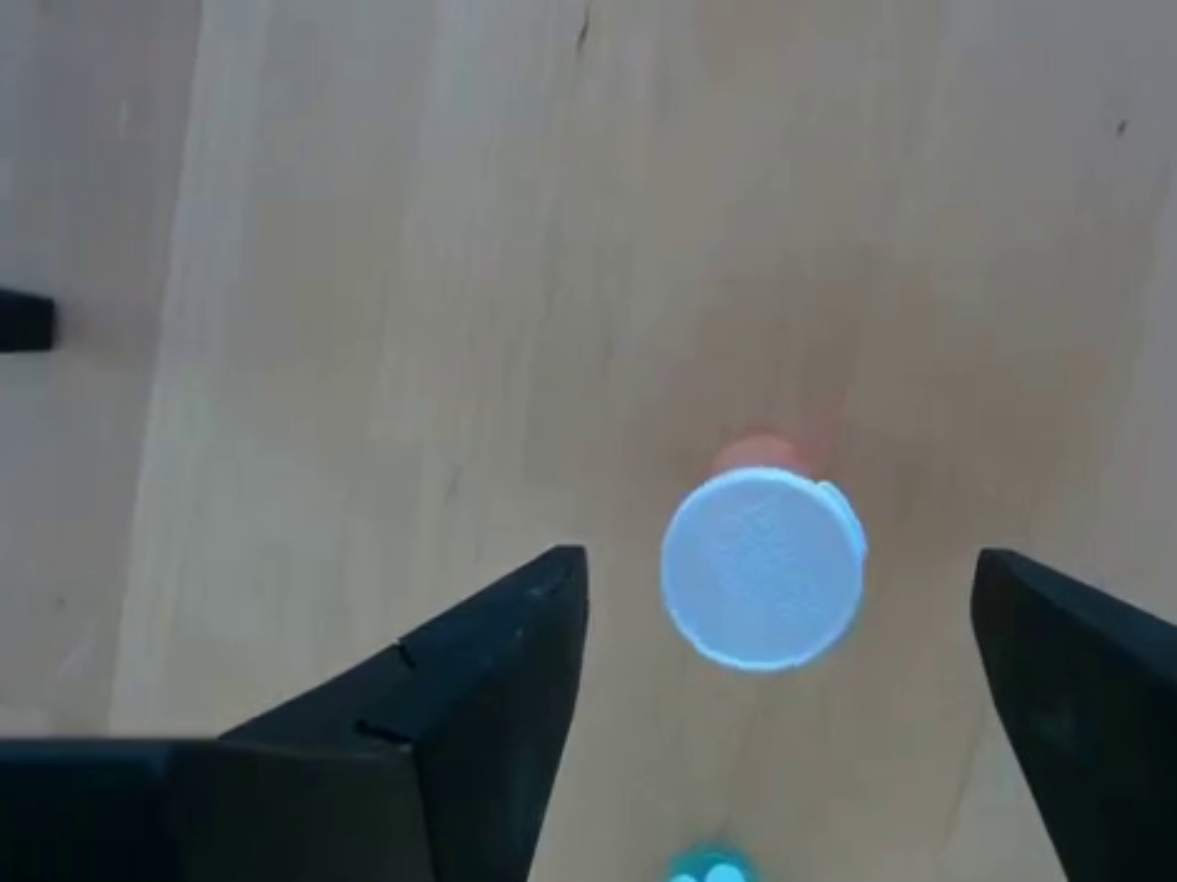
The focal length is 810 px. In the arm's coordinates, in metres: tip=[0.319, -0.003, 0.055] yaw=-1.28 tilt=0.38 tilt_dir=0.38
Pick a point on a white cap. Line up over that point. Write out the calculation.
White cap: at (760, 573)
Where the gripper would land: (775, 597)
Offset right in the picture ≈ -0.002 m
Offset up in the picture ≈ 0.004 m
Picture right, in the arm's axes = (cos(yaw), sin(yaw)) = (cos(-1.28), sin(-1.28)) = (0.287, -0.958)
Picture up, in the arm's axes = (-sin(yaw), cos(yaw)) = (0.958, 0.287)
Move = offset right · picture right + offset up · picture up = -0.002 · (0.287, -0.958) + 0.004 · (0.958, 0.287) = (0.003, 0.003) m
Goal = tip + move = (0.319, -0.003) + (0.003, 0.003) = (0.322, 0.000) m
Distance to move = √(0.003² + 0.003²) = 0.004 m
Lined up already (within 0.02 m)? 0.004 < 0.02, so yes
